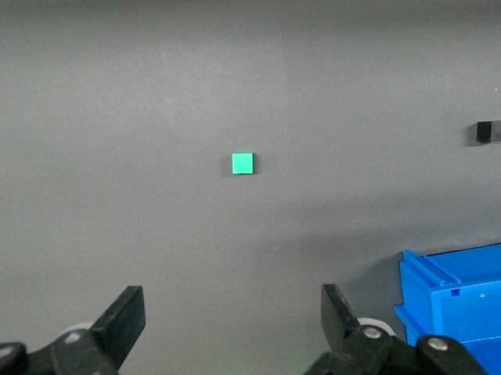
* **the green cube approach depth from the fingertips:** 400 millimetres
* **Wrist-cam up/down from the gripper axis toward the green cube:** up
